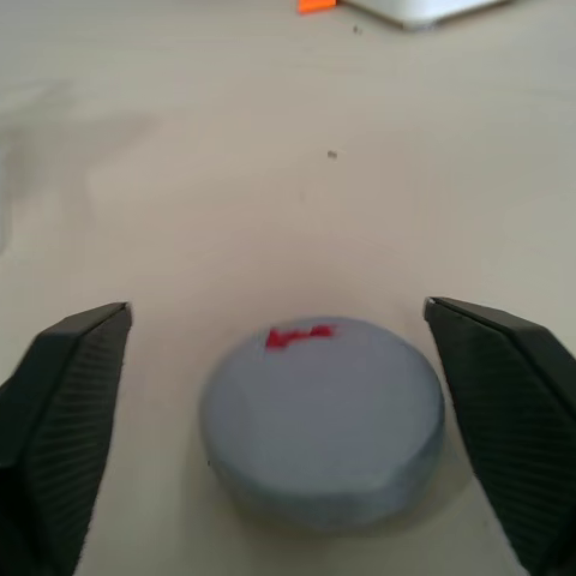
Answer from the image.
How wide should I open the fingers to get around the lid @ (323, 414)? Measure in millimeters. 42
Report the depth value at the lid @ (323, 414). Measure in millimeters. 83
